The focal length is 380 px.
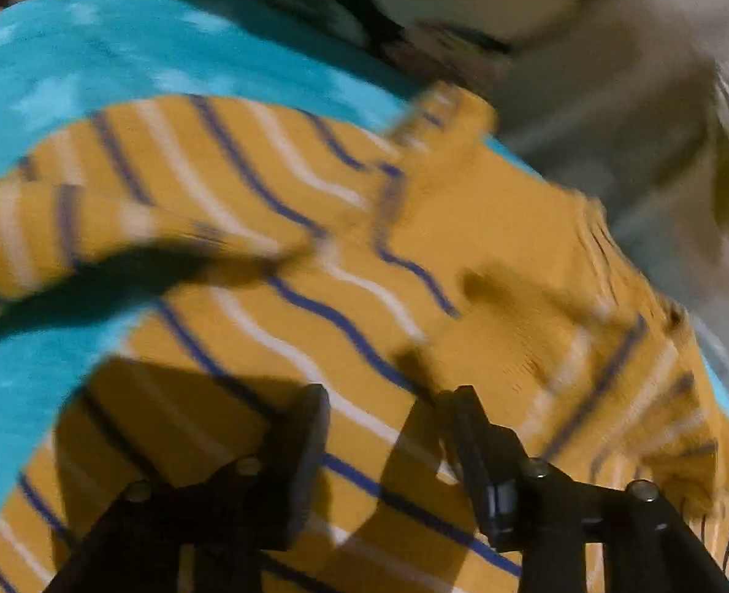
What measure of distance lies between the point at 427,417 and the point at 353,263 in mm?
61

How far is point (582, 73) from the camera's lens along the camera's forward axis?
9.15 inches

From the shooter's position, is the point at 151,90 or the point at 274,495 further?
the point at 151,90

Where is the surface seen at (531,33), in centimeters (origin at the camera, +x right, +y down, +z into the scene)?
(12.5, -20.4, 21.7)

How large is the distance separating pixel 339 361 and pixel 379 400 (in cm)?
1.8

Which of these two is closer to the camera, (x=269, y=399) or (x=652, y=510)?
(x=652, y=510)

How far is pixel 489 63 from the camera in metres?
0.244

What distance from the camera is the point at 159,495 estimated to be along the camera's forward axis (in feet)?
0.209

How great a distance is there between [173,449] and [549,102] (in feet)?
1.158

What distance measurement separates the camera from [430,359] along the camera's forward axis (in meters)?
0.131

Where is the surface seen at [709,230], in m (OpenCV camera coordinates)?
(0.281, -0.055, 0.207)

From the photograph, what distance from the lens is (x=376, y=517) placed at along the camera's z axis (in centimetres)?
9.7

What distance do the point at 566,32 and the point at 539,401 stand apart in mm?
281

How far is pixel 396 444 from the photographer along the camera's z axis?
11.2 cm

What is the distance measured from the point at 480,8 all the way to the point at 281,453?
10.69 inches

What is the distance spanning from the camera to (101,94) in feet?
0.410

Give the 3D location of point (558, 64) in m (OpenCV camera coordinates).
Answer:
(0.158, -0.195, 0.240)

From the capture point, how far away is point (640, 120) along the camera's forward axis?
0.226 metres

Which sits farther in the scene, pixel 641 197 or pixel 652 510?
pixel 641 197

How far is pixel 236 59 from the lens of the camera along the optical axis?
163mm

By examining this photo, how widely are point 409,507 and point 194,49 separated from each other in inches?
9.04

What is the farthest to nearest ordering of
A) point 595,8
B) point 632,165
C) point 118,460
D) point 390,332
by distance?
point 632,165 → point 595,8 → point 390,332 → point 118,460

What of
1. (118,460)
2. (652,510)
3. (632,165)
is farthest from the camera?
(632,165)
